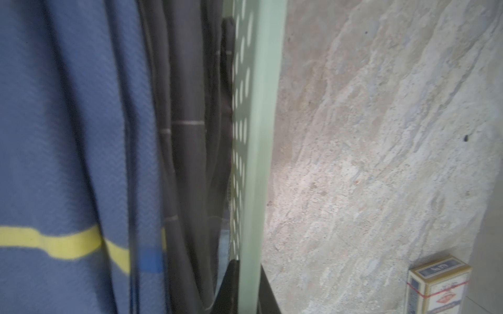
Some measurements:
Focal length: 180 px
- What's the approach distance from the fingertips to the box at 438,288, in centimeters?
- Something like 5.9 centimeters.
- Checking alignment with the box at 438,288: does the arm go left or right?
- Should be right.
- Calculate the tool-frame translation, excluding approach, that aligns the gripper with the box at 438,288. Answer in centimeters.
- Shift 21.8 centimeters to the right and 12.2 centimeters down.
